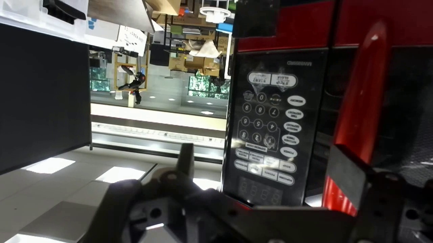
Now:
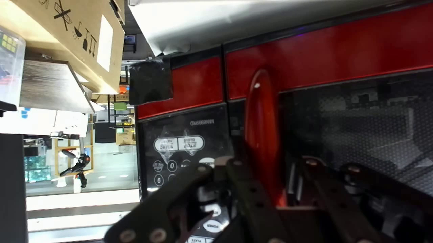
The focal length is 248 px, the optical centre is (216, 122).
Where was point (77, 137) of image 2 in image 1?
[136, 55]
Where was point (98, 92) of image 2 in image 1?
[158, 11]
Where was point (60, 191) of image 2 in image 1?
[116, 103]
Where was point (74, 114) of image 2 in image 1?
[135, 31]
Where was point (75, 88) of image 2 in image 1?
[138, 3]
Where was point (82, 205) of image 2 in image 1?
[134, 119]
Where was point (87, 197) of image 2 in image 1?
[138, 113]
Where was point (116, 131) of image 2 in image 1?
[169, 55]
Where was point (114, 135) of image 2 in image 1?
[167, 59]
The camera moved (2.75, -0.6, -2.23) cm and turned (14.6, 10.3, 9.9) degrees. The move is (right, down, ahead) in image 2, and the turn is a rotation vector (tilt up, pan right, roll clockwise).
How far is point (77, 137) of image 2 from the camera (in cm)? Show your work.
Same point in image 1: (136, 55)
Lens distortion: small
Corrected for the turn = (136, 55) rotated by (-14.6, -10.3, -9.9) degrees = (81, 136)
Shift in x = 81 - 77 = 4 px, too small to triangulate
Depth by eye ≈ 118.2 cm
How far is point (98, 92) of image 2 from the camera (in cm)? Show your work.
Same point in image 1: (158, 11)
Lens distortion: small
Corrected for the turn = (158, 11) rotated by (-14.6, -10.3, -9.9) degrees = (101, 91)
Shift in x = 101 - 98 = 3 px, too small to triangulate
Depth by eye ≈ 121.0 cm
